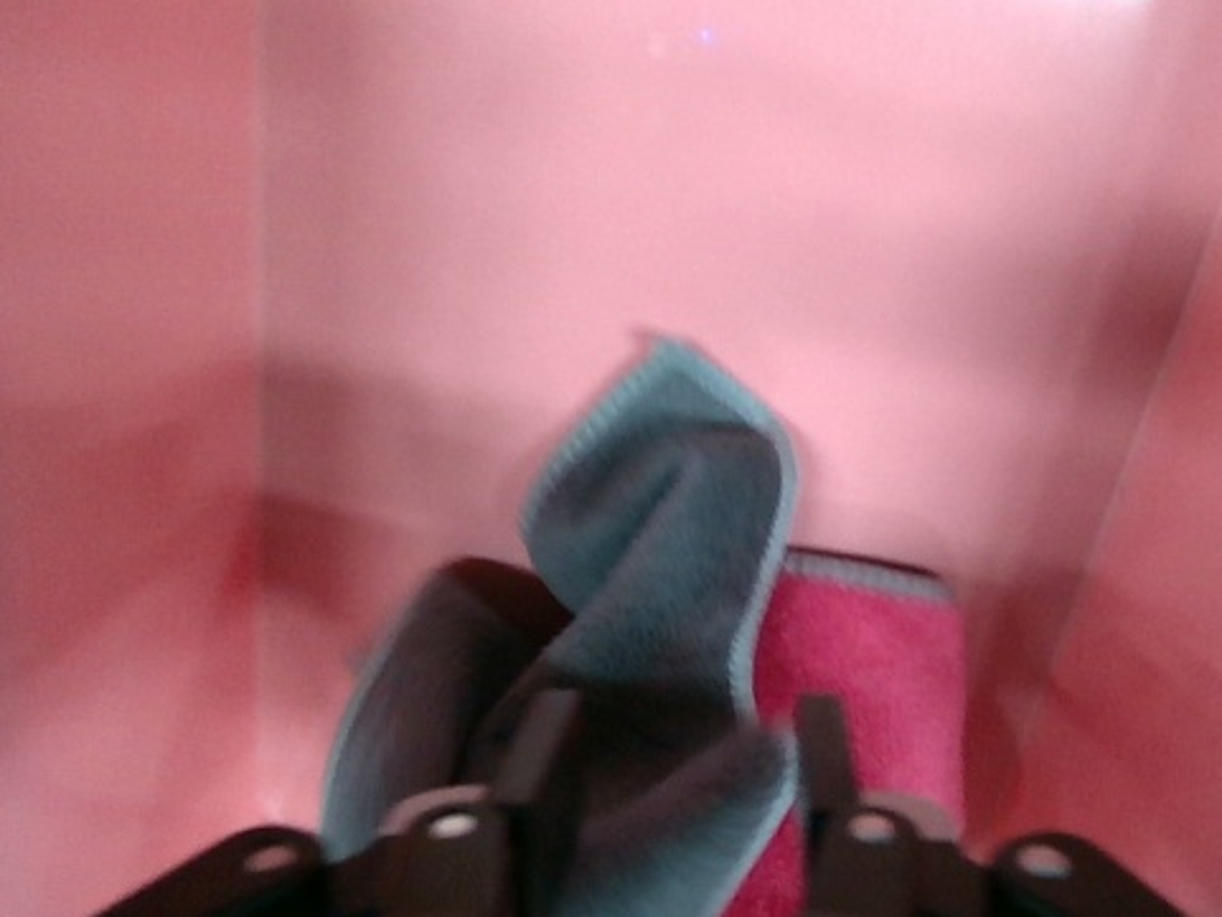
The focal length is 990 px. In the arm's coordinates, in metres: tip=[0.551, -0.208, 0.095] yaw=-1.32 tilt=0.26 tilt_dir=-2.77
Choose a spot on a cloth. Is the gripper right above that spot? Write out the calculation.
Cloth: at (666, 547)
Spot straight below the gripper: (693, 753)
Error right in the picture ≈ -0.007 m
Error up in the picture ≈ 0.009 m
Picture right, in the arm's axes = (cos(yaw), sin(yaw)) = (cos(-1.32), sin(-1.32)) = (0.248, -0.969)
Picture up, in the arm's axes = (-sin(yaw), cos(yaw)) = (0.969, 0.248)
Move = error right × picture right + error up × picture up = -0.007 × (0.248, -0.969) + 0.009 × (0.969, 0.248) = (0.007, 0.009) m
Target = tip + move = (0.551, -0.208) + (0.007, 0.009) = (0.558, -0.199) m
Length of the move = √(0.007² + 0.009²) = 0.011 m
Lined up (within 0.02 m)? 0.011 < 0.02, so yes
